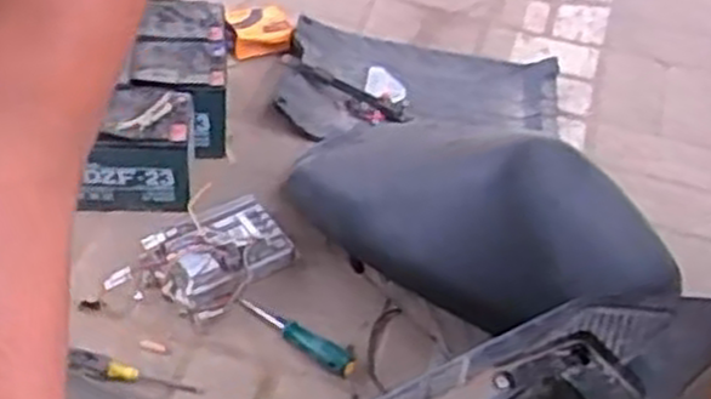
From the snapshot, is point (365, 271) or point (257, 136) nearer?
point (365, 271)

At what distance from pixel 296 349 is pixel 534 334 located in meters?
0.401

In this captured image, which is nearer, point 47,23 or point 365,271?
point 47,23

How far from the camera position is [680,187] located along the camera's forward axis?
3.991 feet

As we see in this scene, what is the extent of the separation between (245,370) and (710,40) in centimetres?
87.6

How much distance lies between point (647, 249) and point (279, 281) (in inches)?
17.59

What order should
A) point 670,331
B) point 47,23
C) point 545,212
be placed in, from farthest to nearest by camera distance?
point 545,212 → point 670,331 → point 47,23

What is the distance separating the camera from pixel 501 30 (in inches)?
57.00

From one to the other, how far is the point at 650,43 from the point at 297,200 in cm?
59.8

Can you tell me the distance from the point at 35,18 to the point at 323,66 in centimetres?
113.4

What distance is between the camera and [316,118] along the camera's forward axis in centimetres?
128.3

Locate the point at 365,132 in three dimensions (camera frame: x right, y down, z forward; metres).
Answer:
(0.013, -0.087, 1.239)

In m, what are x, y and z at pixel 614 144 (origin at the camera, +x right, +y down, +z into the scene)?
(0.343, -0.072, 1.276)

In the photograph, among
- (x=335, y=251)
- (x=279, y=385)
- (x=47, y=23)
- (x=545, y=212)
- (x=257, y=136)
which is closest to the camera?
(x=47, y=23)

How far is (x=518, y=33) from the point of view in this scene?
144.2cm

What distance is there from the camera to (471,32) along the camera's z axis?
140.8cm

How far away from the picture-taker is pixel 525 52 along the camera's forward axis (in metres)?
1.408

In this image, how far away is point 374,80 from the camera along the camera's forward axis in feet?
4.401

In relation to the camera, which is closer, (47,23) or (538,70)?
(47,23)

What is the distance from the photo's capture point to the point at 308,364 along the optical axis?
104.5cm

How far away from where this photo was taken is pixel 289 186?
1197mm

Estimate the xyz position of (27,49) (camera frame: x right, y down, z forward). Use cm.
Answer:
(-7.7, -3.6, 21.9)

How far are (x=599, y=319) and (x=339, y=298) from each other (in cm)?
44.8
